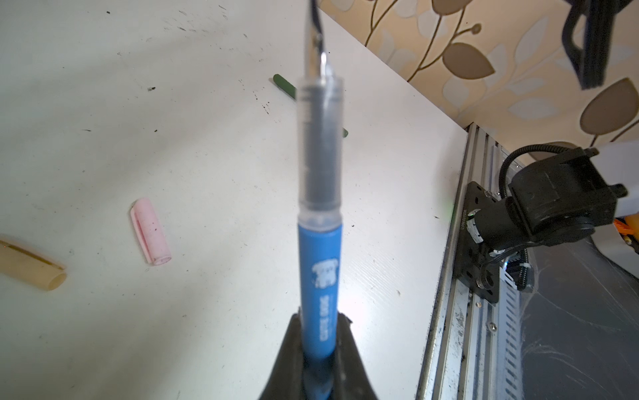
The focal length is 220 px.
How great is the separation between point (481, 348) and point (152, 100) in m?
0.476

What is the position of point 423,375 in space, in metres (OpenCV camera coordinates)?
(0.110, 0.173, 0.236)

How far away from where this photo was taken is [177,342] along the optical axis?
17.4cm

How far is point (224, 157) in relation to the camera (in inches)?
10.14

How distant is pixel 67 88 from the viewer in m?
0.227

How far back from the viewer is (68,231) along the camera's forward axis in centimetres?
17.9

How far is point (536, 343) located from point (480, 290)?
10.8 cm

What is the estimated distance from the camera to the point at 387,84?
1.542 feet

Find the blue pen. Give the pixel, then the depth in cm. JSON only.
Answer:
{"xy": [320, 277], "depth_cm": 5.7}

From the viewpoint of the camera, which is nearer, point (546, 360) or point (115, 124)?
point (115, 124)

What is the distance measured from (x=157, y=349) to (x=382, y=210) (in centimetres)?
27.1

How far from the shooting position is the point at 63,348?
0.152m

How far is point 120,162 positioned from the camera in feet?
0.706

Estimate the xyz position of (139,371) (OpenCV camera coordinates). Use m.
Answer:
(-0.129, 0.115, 0.160)

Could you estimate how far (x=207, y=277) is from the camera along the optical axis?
0.201m

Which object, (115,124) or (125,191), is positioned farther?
(115,124)

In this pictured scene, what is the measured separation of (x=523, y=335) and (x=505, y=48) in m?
0.487

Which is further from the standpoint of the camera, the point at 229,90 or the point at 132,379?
the point at 229,90
